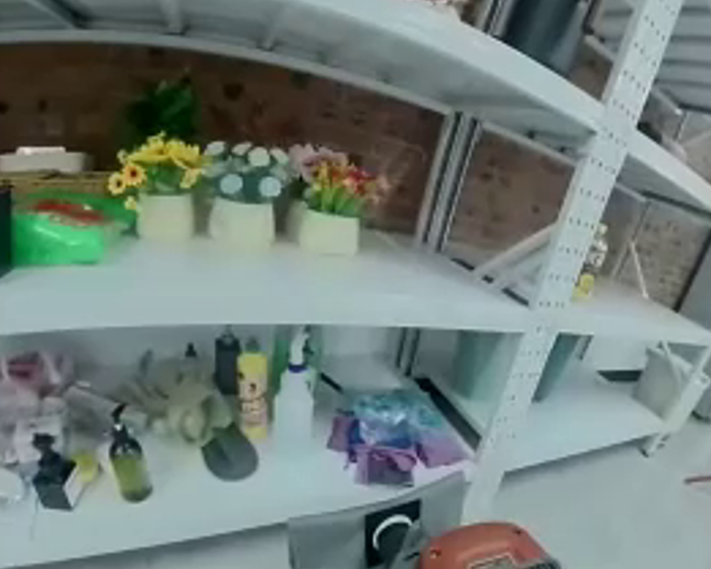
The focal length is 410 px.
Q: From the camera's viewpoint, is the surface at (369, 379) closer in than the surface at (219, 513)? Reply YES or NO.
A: NO
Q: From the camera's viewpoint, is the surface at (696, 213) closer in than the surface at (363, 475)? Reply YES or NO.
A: NO
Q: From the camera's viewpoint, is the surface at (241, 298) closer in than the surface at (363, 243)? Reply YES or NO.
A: YES
